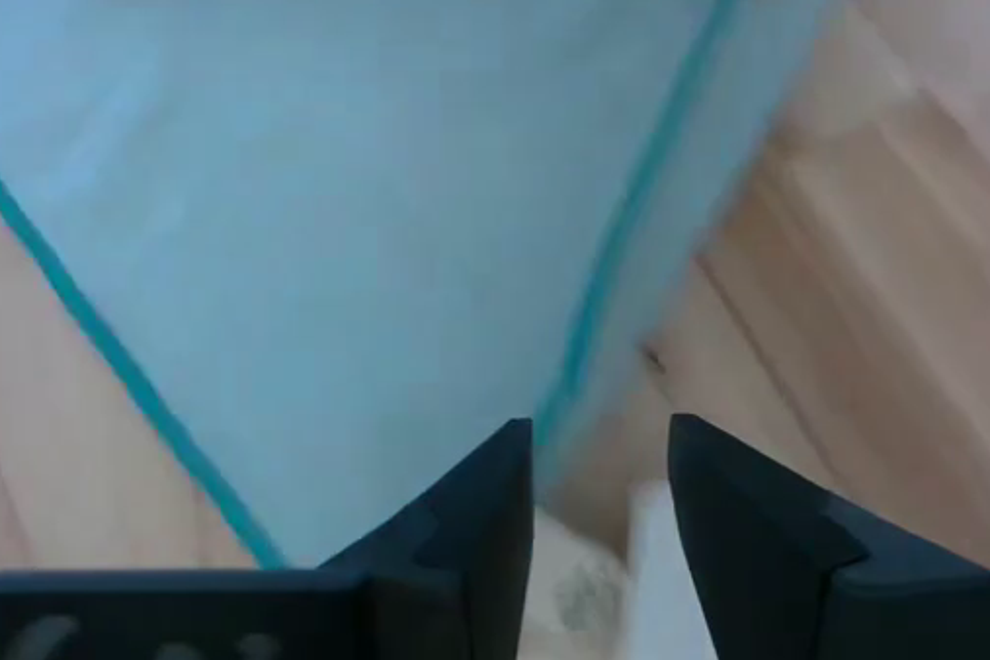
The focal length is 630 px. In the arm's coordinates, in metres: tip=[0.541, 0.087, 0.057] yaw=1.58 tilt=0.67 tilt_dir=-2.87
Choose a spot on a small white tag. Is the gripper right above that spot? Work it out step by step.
Small white tag: at (651, 561)
Spot straight below the gripper: (623, 471)
Gap right in the image ≈ 0.006 m
Gap up in the image ≈ -0.022 m
Image right, in the arm's axes = (cos(yaw), sin(yaw)) = (cos(1.58), sin(1.58)) = (-0.009, 1.000)
Image up, in the arm's axes = (-sin(yaw), cos(yaw)) = (-1.000, -0.009)
Move = gap right × image right + gap up × image up = 0.006 × (-0.009, 1.000) + (-0.022) × (-1.000, -0.009) = (0.022, 0.006) m
New position = tip + move = (0.541, 0.087) + (0.022, 0.006) = (0.563, 0.093) m
Length of the move = √(0.022² + 0.006²) = 0.023 m
Lined up (within 0.02 m)? 0.023 ≥ 0.02, so no
